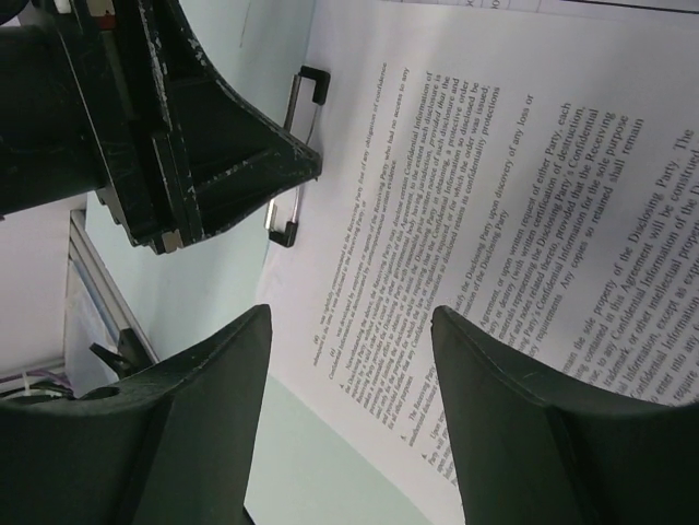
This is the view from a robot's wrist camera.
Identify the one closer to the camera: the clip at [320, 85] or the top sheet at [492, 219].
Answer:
The top sheet.
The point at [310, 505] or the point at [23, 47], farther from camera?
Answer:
The point at [310, 505].
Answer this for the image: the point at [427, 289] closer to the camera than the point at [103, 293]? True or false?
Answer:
True.
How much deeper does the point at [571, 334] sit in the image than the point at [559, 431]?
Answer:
0.098 metres.
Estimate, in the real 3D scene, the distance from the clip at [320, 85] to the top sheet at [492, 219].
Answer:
0.118 metres.
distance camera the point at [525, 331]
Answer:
0.167 metres.
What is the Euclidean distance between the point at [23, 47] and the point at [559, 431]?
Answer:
0.184 metres.
